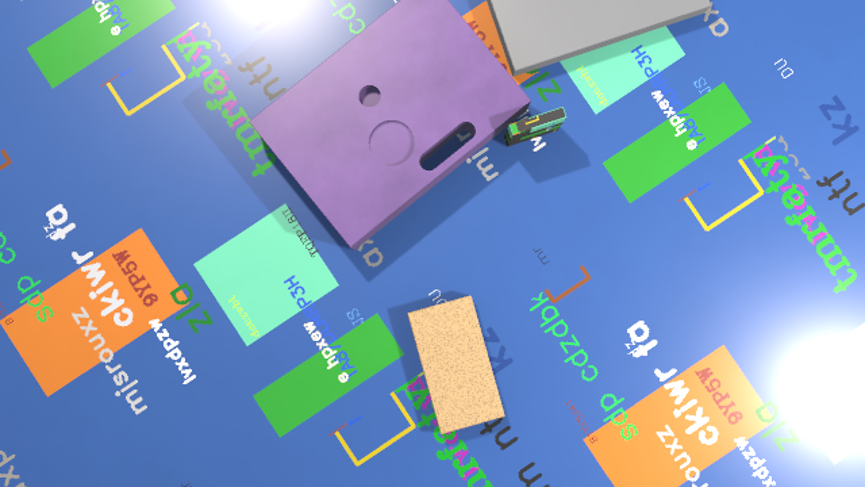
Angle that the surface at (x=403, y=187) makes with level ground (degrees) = 0
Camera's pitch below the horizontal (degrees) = 87
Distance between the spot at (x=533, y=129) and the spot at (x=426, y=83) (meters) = 0.11
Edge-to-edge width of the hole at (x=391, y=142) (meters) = 0.04
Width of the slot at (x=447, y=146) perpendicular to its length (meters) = 0.02
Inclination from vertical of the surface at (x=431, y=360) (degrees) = 90
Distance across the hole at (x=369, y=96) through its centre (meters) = 0.02
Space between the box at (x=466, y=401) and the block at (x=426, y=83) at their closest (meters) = 0.08
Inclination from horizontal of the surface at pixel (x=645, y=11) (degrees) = 0
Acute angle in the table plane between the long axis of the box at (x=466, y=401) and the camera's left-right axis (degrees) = 74
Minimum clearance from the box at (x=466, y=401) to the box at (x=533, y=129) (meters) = 0.15
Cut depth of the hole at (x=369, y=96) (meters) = 0.01
